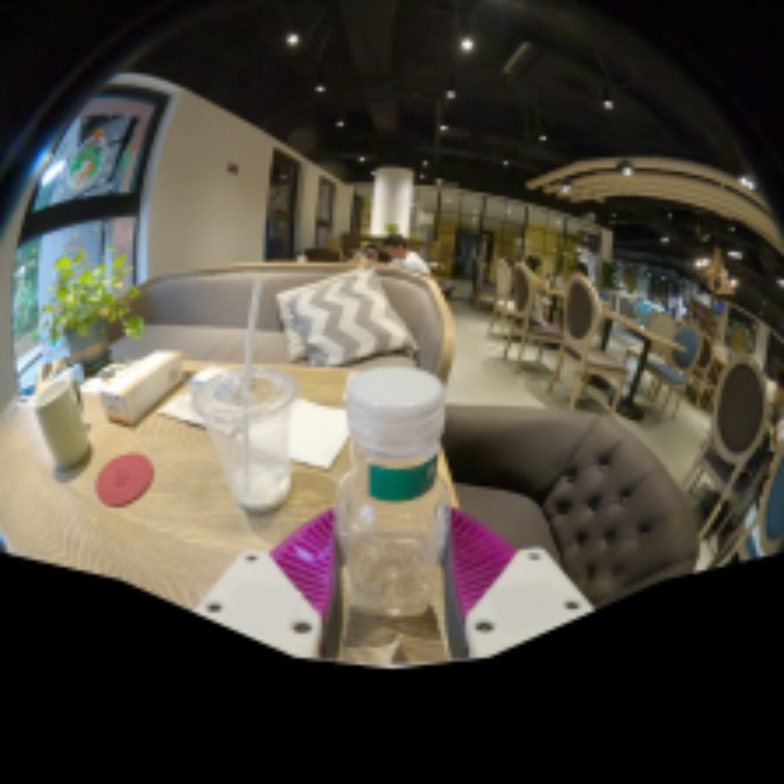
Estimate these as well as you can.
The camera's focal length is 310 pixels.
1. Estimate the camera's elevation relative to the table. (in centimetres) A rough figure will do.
The camera is at 21 centimeters.
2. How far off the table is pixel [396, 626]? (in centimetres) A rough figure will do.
Its height is 0 centimeters.
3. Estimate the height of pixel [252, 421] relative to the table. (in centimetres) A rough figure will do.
Its height is 10 centimeters.
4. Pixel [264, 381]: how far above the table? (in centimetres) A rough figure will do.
Its height is 11 centimeters.
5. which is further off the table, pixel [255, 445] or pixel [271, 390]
It's pixel [271, 390].
